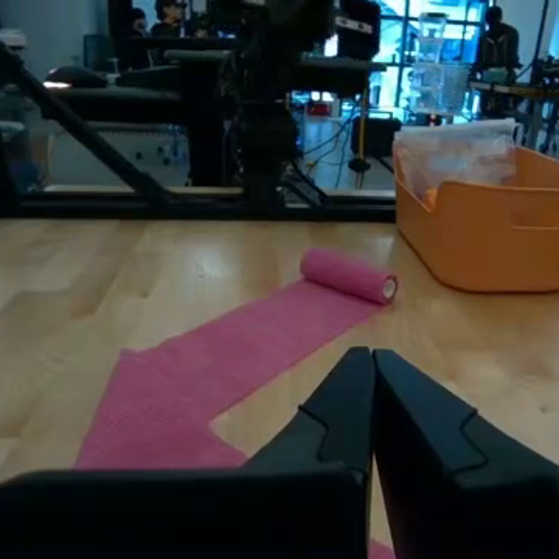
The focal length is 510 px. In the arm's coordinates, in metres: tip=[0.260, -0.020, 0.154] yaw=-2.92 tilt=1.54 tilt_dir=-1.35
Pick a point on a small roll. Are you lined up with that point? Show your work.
Small roll: at (340, 272)
Spot straight below the gripper: below the picture
Error right in the picture ≈ 0.012 m
Error up in the picture ≈ 0.383 m
Picture right, in the arm's axes = (cos(yaw), sin(yaw)) = (cos(-2.92), sin(-2.92)) = (-0.976, -0.220)
Picture up, in the arm's axes = (-sin(yaw), cos(yaw)) = (0.220, -0.976)
Move = error right × picture right + error up × picture up = 0.012 × (-0.976, -0.220) + 0.383 × (0.220, -0.976) = (0.073, -0.376) m
Target = tip + move = (0.260, -0.020) + (0.073, -0.376) = (0.333, -0.396) m
Length of the move = √(0.073² + (-0.376)²) = 0.383 m
Lined up (within 0.02 m)? 0.383 ≥ 0.02, so no
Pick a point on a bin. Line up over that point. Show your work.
Bin: at (499, 235)
Spot straight below the gripper: below the picture
Error right in the picture ≈ 0.166 m
Error up in the picture ≈ 0.387 m
Picture right, in the arm's axes = (cos(yaw), sin(yaw)) = (cos(-2.92), sin(-2.92)) = (-0.976, -0.220)
Picture up, in the arm's axes = (-sin(yaw), cos(yaw)) = (0.220, -0.976)
Move = error right × picture right + error up × picture up = 0.166 × (-0.976, -0.220) + 0.387 × (0.220, -0.976) = (-0.077, -0.414) m
Target = tip + move = (0.260, -0.020) + (-0.077, -0.414) = (0.183, -0.434) m
Length of the move = √((-0.077)² + (-0.414)²) = 0.421 m
Lined up to begin with (within 0.02 m)? 0.421 ≥ 0.02, so no
